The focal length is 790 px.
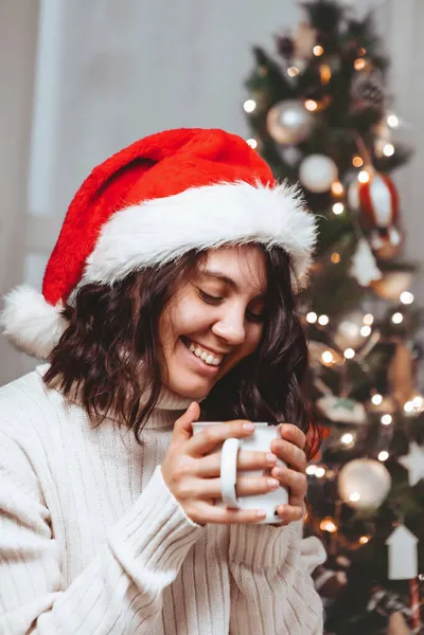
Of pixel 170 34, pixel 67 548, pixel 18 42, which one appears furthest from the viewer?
pixel 170 34

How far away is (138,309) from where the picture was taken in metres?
1.05

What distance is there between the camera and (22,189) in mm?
2041

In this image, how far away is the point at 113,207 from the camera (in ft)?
3.79

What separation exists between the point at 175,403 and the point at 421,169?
1.86 m

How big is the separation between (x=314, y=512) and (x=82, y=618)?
144 centimetres

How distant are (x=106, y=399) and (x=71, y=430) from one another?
0.06m

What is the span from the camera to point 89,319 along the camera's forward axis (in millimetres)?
1108

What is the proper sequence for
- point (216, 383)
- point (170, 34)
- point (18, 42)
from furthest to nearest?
point (170, 34) → point (18, 42) → point (216, 383)

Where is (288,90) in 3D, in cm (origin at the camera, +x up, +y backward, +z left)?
(66, -230, -22)

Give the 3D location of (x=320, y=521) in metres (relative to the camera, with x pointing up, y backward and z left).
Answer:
(-0.57, -2.21, -0.31)

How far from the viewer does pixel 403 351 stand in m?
2.27

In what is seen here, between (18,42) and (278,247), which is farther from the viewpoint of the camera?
(18,42)

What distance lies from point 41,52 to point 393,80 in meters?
1.19

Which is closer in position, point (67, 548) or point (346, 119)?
point (67, 548)

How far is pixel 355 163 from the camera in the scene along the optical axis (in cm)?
228

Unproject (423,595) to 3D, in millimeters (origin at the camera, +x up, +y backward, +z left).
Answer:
(-784, -2217, -596)

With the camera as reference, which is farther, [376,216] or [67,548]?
[376,216]

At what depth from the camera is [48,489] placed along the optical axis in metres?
1.01

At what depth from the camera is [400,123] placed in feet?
7.62

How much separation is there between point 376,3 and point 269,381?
185 cm

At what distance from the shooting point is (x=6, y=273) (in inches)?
74.9

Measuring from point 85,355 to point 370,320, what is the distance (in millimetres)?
1310
